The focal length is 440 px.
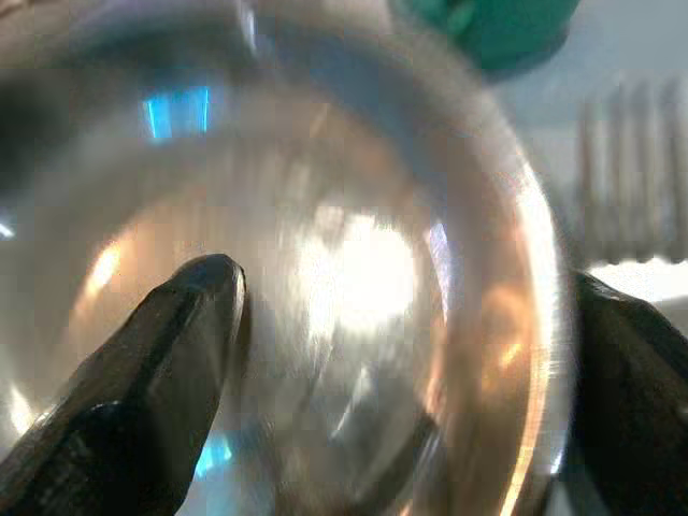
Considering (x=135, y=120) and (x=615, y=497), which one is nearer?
(x=615, y=497)

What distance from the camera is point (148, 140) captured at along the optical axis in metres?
0.130

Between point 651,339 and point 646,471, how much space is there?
1.9cm

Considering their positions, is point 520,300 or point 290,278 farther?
point 290,278

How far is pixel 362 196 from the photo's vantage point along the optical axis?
111mm

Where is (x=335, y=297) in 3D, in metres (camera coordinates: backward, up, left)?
(-0.109, -0.012, 0.002)

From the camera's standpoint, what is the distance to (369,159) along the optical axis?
0.110 meters

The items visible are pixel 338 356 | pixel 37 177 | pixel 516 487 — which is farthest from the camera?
pixel 37 177

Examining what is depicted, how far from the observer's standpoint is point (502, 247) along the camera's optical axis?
0.262 feet

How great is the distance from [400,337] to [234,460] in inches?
1.80

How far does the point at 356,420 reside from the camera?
0.096 m

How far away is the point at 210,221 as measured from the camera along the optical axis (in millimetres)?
125

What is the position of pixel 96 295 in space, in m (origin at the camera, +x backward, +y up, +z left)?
(-0.124, -0.013, 0.070)

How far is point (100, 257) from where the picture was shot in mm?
125

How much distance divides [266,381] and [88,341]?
0.179ft

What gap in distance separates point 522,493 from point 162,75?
0.128 meters

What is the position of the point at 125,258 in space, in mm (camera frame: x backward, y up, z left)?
(-125, -2, 62)

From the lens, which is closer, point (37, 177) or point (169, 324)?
point (169, 324)

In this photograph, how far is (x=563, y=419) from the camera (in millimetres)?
65

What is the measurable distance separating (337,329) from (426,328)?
0.073 feet

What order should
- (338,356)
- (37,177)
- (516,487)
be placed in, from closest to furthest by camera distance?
(516,487) → (338,356) → (37,177)

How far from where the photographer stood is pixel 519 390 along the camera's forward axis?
0.069m
